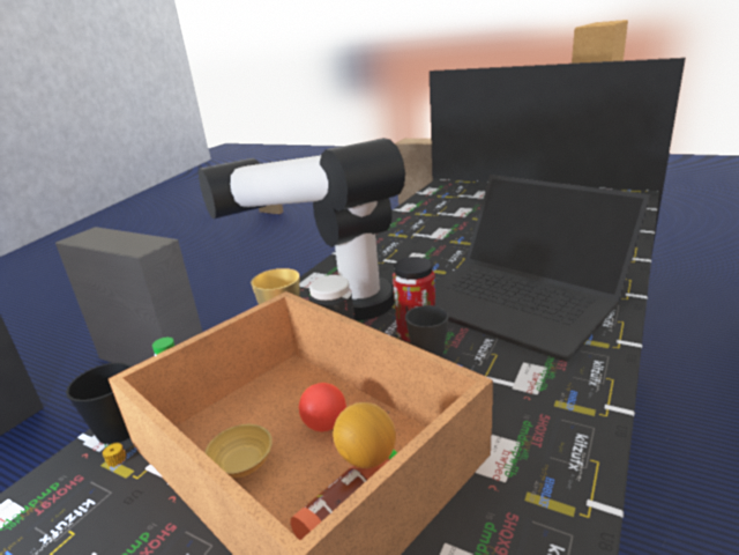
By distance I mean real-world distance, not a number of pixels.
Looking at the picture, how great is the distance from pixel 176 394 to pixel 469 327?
1.667ft

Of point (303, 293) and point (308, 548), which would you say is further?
point (303, 293)

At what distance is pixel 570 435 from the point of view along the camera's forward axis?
26.57 inches

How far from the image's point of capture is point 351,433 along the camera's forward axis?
1.815ft

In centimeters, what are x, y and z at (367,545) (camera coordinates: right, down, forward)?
(-0.2, 25.8, 49.0)

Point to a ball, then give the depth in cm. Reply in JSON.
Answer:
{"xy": [321, 406], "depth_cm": 68.2}

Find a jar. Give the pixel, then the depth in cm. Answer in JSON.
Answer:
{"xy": [411, 289], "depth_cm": 84.8}

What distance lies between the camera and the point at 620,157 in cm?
153.5

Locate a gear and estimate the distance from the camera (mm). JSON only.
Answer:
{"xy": [114, 454], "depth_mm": 689}

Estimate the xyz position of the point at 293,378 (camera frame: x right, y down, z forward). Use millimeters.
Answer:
(-125, 167, 835)

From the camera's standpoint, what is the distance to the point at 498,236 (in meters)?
1.12

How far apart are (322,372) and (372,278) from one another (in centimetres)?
23.2

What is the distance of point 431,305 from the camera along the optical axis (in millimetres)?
848

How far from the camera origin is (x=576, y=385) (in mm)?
764

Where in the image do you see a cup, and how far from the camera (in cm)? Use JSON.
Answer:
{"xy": [102, 408], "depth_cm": 69.6}

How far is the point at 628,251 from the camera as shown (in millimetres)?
949

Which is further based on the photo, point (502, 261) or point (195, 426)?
point (502, 261)

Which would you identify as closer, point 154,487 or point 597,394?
point 154,487

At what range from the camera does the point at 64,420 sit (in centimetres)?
181.0

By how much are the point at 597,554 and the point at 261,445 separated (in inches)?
16.55

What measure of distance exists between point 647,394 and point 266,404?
140.7cm
